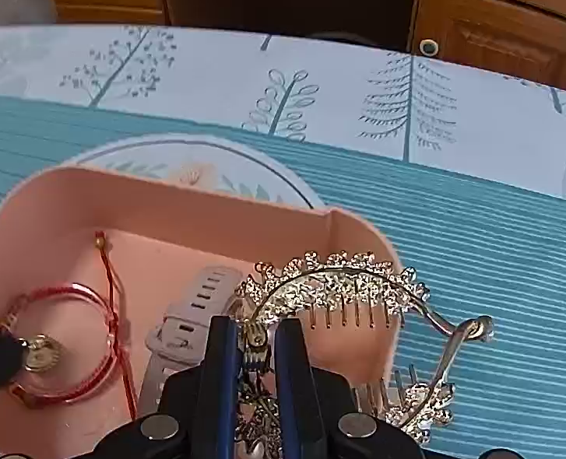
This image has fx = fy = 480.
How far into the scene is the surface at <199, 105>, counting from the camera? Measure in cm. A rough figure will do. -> approximately 30cm
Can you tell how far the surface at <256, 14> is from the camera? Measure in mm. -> approximately 855mm
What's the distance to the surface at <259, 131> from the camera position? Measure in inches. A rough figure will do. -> approximately 11in
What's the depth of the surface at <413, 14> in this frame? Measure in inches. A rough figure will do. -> approximately 29in
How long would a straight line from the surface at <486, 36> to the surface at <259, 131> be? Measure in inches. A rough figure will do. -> approximately 25in
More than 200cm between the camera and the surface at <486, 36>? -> no
